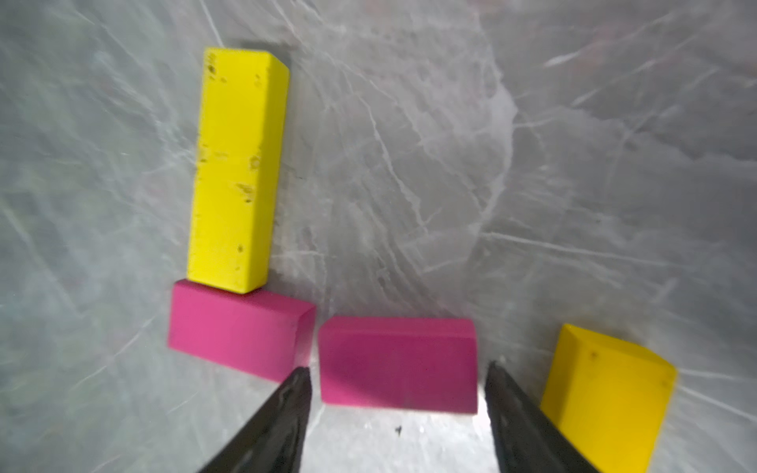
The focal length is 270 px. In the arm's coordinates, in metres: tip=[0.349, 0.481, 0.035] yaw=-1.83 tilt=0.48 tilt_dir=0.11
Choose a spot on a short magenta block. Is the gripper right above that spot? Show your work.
Short magenta block: at (397, 365)
Going straight down, the gripper lands at: (389, 382)
Gap right in the image ≈ 0.004 m
Gap up in the image ≈ 0.006 m
Image right, in the arm's axes = (cos(yaw), sin(yaw)) = (cos(-1.83), sin(-1.83)) = (-0.256, -0.967)
Image up, in the arm's axes = (-sin(yaw), cos(yaw)) = (0.967, -0.256)
Move = gap right × image right + gap up × image up = 0.004 × (-0.256, -0.967) + 0.006 × (0.967, -0.256) = (0.005, -0.005) m
Goal = tip + move = (0.349, 0.481) + (0.005, -0.005) = (0.354, 0.476) m
Distance to move = √(0.005² + (-0.005)²) = 0.007 m
Lined up (within 0.02 m)? 0.007 < 0.02, so yes
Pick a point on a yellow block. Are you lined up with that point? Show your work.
Yellow block: at (606, 393)
Going straight down, the gripper lands at: (389, 382)
Gap right in the image ≈ 0.071 m
Gap up in the image ≈ 0.002 m
Image right, in the arm's axes = (cos(yaw), sin(yaw)) = (cos(-1.83), sin(-1.83)) = (-0.256, -0.967)
Image up, in the arm's axes = (-sin(yaw), cos(yaw)) = (0.967, -0.256)
Move = gap right × image right + gap up × image up = 0.071 × (-0.256, -0.967) + 0.002 × (0.967, -0.256) = (-0.016, -0.069) m
Goal = tip + move = (0.349, 0.481) + (-0.016, -0.069) = (0.333, 0.412) m
Distance to move = √((-0.016)² + (-0.069)²) = 0.071 m
Lined up (within 0.02 m)? 0.071 ≥ 0.02, so no
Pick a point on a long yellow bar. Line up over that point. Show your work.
Long yellow bar: at (235, 172)
Going straight down, the gripper lands at: (389, 382)
Gap right in the image ≈ -0.062 m
Gap up in the image ≈ 0.071 m
Image right, in the arm's axes = (cos(yaw), sin(yaw)) = (cos(-1.83), sin(-1.83)) = (-0.256, -0.967)
Image up, in the arm's axes = (-sin(yaw), cos(yaw)) = (0.967, -0.256)
Move = gap right × image right + gap up × image up = -0.062 × (-0.256, -0.967) + 0.071 × (0.967, -0.256) = (0.085, 0.042) m
Goal = tip + move = (0.349, 0.481) + (0.085, 0.042) = (0.434, 0.523) m
Distance to move = √(0.085² + 0.042²) = 0.095 m
Already lined up (within 0.02 m)? 0.095 ≥ 0.02, so no
